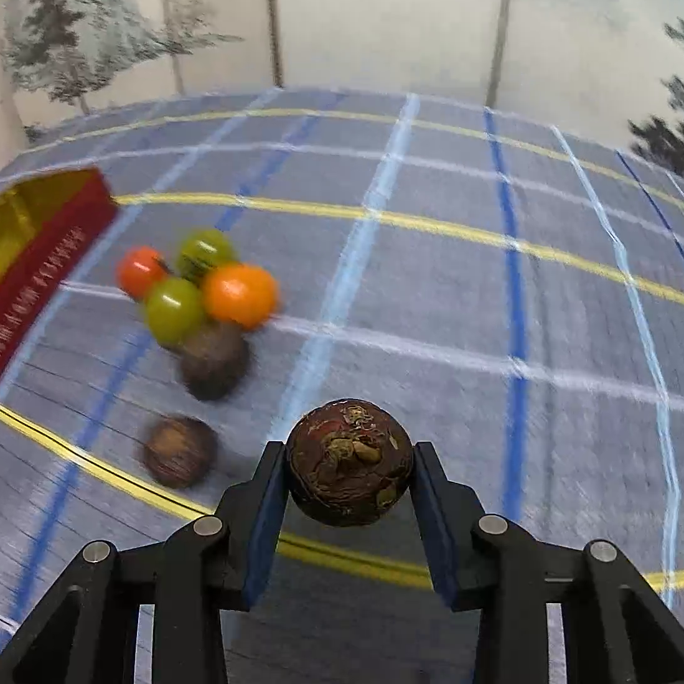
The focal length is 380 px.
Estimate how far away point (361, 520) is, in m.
0.106
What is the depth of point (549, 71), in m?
0.544
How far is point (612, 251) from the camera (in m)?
0.252
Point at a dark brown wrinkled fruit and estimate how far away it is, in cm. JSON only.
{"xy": [349, 462], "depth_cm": 10.2}
